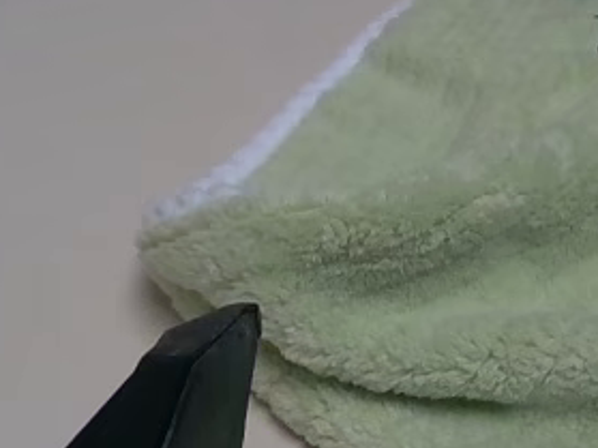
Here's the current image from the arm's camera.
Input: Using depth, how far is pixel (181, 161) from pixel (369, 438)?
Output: 11.1 cm
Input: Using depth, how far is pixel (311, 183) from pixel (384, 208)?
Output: 6.2 cm
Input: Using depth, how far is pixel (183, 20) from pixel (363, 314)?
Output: 18.0 cm
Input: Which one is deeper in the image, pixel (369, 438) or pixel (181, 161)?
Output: pixel (181, 161)
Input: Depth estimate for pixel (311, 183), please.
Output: 24.5 cm
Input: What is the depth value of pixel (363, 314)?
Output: 19.5 cm
